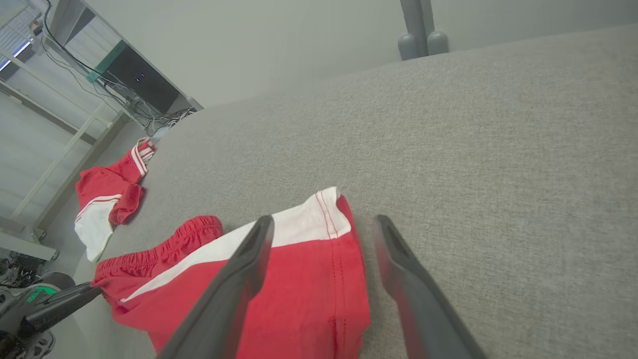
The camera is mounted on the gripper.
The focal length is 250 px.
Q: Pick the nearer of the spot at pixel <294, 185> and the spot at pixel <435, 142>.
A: Of the spot at pixel <294, 185> and the spot at pixel <435, 142>, nearest the camera position is the spot at pixel <435, 142>.
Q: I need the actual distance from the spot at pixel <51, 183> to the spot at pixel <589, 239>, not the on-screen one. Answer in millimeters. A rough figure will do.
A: The vector from the spot at pixel <51, 183> to the spot at pixel <589, 239> has a length of 3211 mm.
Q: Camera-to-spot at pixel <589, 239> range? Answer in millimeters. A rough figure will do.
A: From where the picture was taken, the spot at pixel <589, 239> is about 130 mm away.
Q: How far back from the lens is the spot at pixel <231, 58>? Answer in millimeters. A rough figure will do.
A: Measured from the camera, the spot at pixel <231, 58> is 782 mm away.
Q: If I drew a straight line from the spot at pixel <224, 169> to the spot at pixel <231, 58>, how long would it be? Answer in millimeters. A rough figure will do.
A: The vector from the spot at pixel <224, 169> to the spot at pixel <231, 58> has a length of 621 mm.
